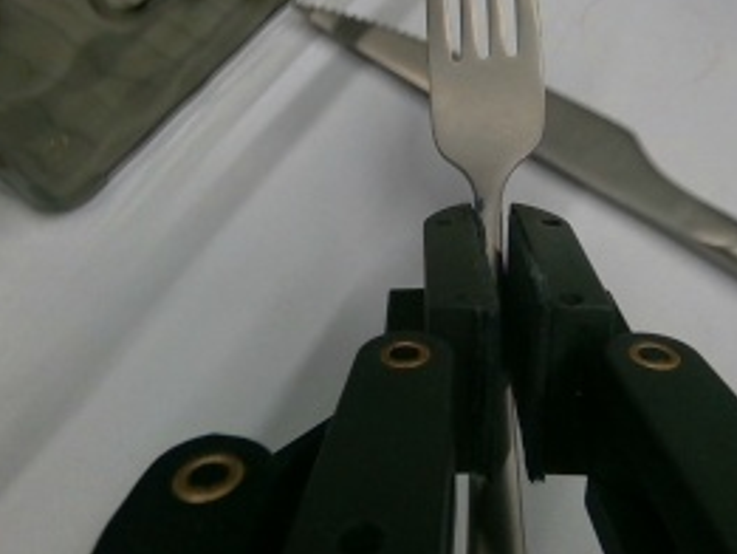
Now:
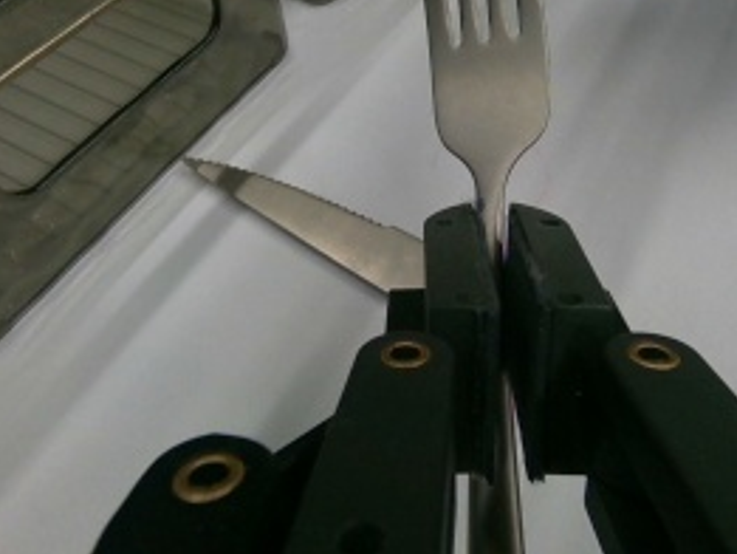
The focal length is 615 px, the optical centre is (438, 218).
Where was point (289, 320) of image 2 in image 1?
[428, 190]
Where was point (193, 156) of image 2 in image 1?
[304, 2]
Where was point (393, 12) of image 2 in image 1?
out of view
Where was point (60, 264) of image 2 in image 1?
[160, 113]
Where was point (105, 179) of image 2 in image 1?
[212, 14]
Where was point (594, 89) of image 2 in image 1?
out of view
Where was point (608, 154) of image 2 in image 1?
out of view
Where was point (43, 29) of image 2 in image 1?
out of view
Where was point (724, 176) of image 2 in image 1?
out of view
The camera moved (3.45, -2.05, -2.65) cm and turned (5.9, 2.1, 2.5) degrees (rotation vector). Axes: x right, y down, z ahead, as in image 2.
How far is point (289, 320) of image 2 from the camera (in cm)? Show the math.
Same point in image 1: (428, 190)
Lens distortion: small
Without the rotation = (428, 190) rotated by (-5.9, -2.1, -2.5) degrees = (406, 254)
Shift in x = 406 − 289 = 117 px
Pixels from centre = 406 − 438 = -32 px
Depth = (focal length × move right − pixels from centre × move ahead) ÷ shift = (615 × 3.45 − (-32) × (-2.65)) ÷ 117 = (2121.75 − 84.8) ÷ 117 = 2036.95 ÷ 117 = 17.4 cm
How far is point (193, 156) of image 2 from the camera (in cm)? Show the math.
Same point in image 1: (304, 2)
Lens distortion: small
Without the rotation = (304, 2) rotated by (-5.9, -2.1, -2.5) degrees = (277, 76)
Shift in x = 277 − 193 = 84 px
Pixels from centre = 277 − 438 = -161 px
Depth = (focal length × move right − pixels from centre × move ahead) ÷ shift = (615 × 3.45 − (-161) × (-2.65)) ÷ 84 = (2121.75 − 426.65) ÷ 84 = 1695.1 ÷ 84 = 20.2 cm
